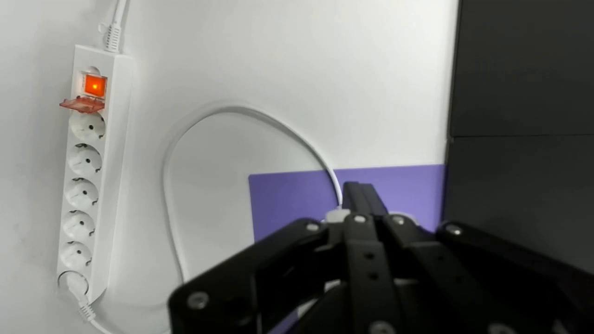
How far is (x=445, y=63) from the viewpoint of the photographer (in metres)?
0.402

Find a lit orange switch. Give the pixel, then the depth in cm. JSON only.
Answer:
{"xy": [95, 86], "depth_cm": 37.8}

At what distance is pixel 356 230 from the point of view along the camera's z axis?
12.1 centimetres

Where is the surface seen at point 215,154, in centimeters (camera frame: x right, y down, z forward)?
(-10.6, -1.8, 43.2)

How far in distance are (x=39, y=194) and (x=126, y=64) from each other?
0.706 ft

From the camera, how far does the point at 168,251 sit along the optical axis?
1.523ft

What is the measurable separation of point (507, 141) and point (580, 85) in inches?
3.99

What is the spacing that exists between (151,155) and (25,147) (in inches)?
6.21

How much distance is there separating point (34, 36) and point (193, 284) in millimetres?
457

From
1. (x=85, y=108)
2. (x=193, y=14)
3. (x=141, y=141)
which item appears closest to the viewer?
(x=85, y=108)

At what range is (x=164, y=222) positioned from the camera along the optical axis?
454 mm

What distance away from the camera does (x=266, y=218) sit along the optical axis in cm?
45.1

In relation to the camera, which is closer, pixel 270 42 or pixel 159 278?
pixel 270 42

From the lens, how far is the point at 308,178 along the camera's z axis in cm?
43.7

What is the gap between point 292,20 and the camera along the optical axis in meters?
0.393

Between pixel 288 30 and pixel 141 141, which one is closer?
pixel 288 30

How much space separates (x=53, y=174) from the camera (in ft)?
1.437

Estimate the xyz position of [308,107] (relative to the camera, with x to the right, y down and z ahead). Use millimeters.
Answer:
(13, -75, 416)
